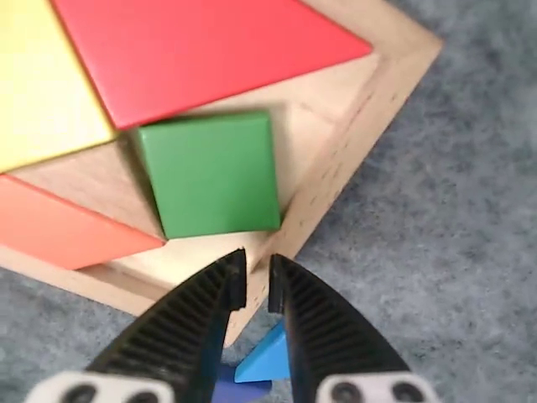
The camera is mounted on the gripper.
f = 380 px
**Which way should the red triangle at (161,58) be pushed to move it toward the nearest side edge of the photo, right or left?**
left

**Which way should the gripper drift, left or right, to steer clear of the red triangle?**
right

